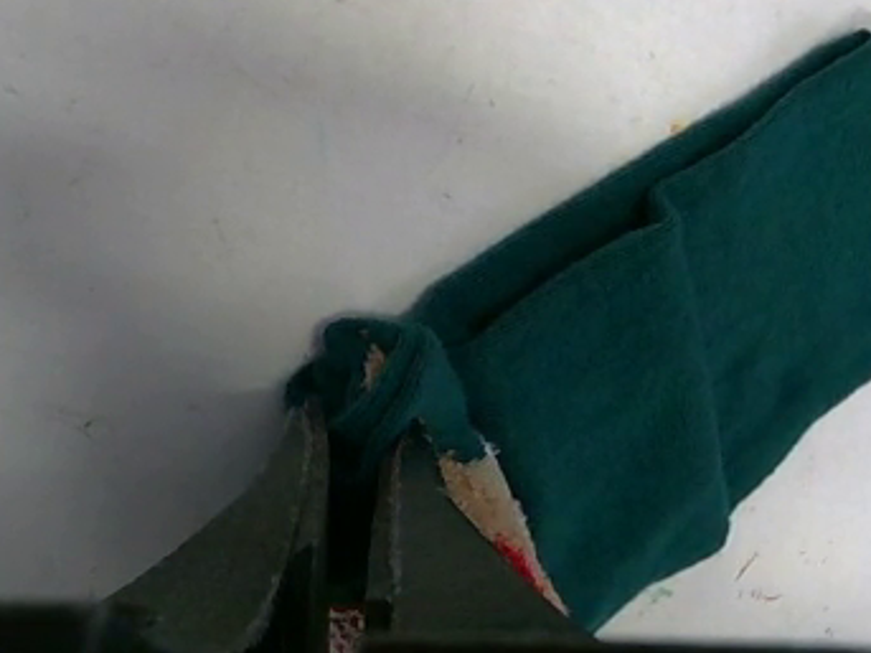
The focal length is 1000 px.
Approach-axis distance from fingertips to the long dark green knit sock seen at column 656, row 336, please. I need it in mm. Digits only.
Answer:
37
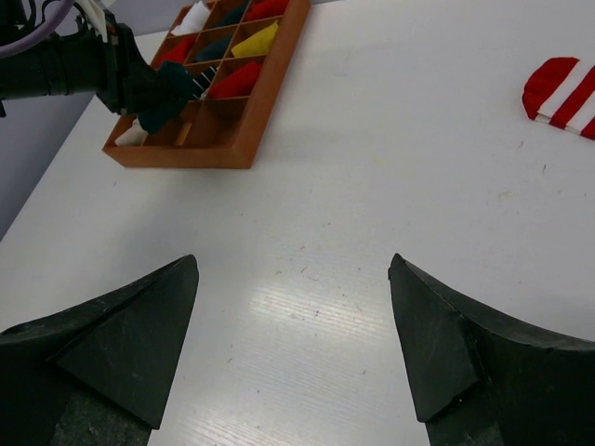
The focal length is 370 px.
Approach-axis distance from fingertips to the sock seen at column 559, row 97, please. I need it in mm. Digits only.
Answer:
261
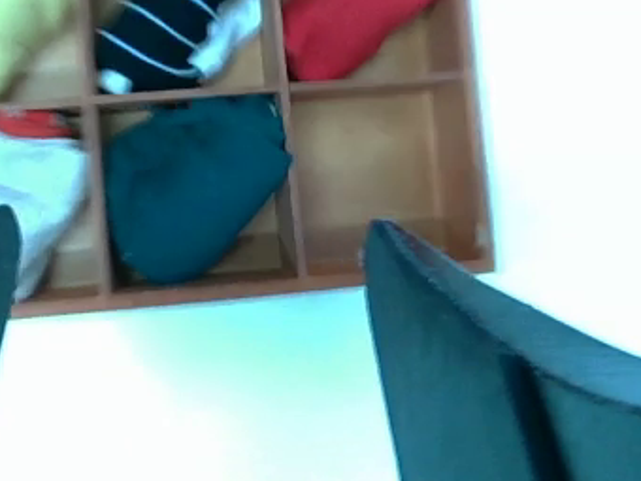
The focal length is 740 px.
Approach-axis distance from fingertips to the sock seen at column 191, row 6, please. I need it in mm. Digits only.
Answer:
169
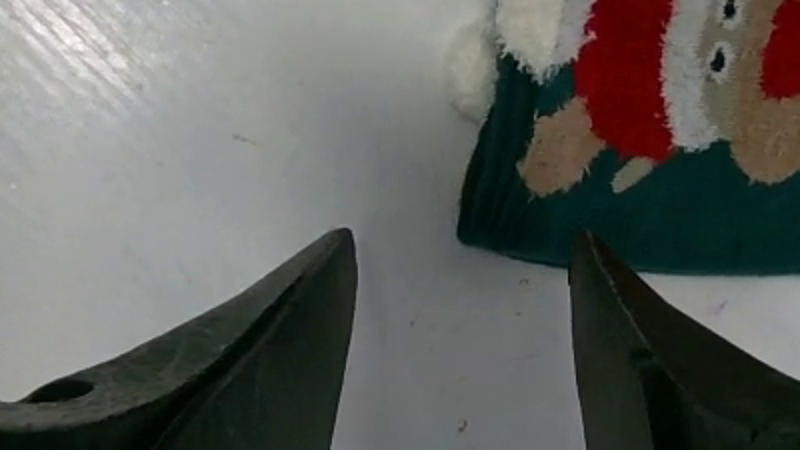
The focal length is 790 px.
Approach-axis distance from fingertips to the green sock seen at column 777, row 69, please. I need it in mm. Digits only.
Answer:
36
